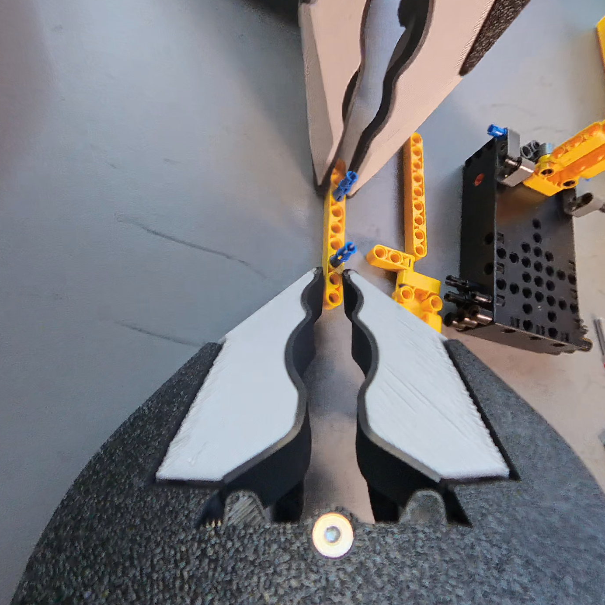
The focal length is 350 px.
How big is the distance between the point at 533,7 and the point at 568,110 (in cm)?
9.4

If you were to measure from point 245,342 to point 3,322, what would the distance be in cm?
8.2

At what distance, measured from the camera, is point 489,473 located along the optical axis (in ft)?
0.199

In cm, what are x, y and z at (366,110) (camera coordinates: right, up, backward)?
(3.6, 10.4, -18.9)

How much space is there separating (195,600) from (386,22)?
27.2 cm

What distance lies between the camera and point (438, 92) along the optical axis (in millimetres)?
135

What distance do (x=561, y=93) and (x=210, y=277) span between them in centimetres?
29.8

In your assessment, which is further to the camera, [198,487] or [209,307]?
[209,307]

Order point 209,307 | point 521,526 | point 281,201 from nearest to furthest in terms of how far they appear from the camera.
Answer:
point 521,526
point 209,307
point 281,201

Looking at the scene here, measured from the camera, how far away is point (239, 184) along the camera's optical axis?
0.156m

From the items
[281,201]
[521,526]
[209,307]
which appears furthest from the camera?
[281,201]

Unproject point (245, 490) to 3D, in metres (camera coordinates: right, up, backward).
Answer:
(-0.010, -0.034, -0.065)

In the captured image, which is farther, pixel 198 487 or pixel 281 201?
pixel 281 201

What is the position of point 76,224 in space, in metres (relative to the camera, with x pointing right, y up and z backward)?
(-0.079, 0.028, -0.134)

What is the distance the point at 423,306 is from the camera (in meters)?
0.164

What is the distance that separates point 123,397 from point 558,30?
0.399 m

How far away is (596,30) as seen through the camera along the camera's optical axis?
0.293 m

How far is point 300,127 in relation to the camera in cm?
17.3

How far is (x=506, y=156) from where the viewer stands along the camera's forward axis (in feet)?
0.508

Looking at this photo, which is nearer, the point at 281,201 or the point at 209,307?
the point at 209,307

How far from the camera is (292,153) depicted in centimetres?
16.8

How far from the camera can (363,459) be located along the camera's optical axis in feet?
0.247

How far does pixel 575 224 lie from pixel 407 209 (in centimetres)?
13.7
